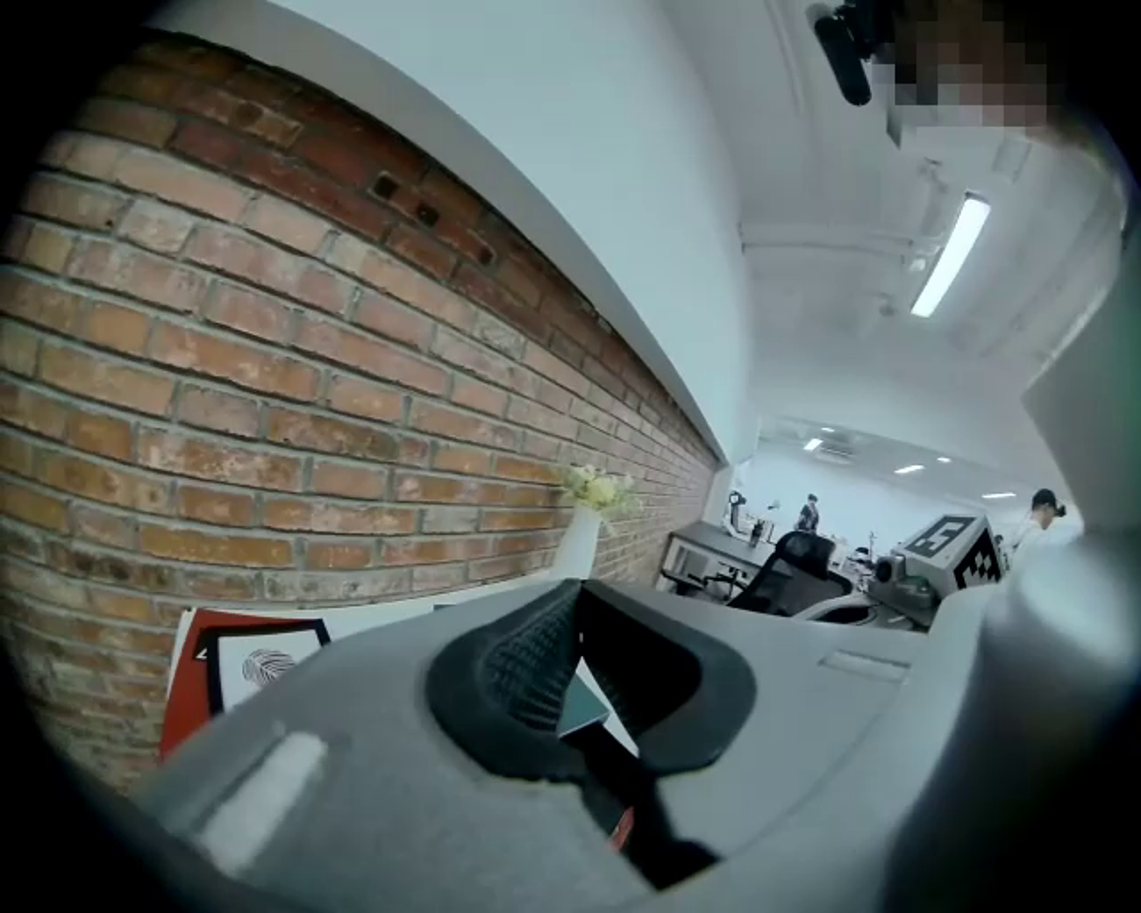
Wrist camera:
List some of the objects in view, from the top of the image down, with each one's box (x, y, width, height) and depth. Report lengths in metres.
1. white flower vase: [551, 503, 52, 77]; 0.590 m
2. grey desk: [656, 521, 118, 71]; 1.738 m
3. black office chair: [727, 531, 125, 86]; 0.937 m

